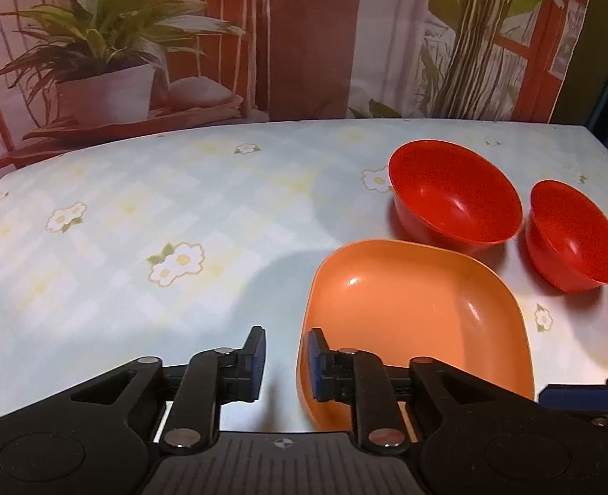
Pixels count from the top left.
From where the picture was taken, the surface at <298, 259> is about 10.4 in away.
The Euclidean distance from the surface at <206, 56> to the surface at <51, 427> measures 17.6 in.
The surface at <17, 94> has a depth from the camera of 13.1 in.
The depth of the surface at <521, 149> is 15.7 in.
